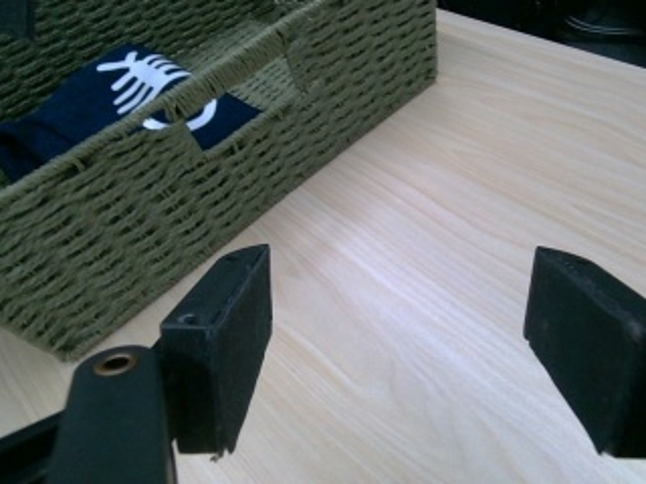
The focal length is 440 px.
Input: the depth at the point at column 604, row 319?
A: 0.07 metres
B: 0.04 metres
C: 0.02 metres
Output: A: 0.07 metres
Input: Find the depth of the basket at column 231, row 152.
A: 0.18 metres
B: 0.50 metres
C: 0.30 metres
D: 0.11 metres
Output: C: 0.30 metres
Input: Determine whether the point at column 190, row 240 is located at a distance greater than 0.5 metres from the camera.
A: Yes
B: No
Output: B: No
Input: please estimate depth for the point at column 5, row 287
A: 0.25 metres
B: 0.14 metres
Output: A: 0.25 metres
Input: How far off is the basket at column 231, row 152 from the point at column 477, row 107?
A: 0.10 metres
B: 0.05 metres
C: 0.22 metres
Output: C: 0.22 metres
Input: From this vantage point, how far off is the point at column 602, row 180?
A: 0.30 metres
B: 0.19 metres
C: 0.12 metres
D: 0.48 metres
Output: A: 0.30 metres
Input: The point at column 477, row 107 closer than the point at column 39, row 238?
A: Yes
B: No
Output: B: No
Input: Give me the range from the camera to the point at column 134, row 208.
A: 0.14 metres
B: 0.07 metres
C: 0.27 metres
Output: C: 0.27 metres
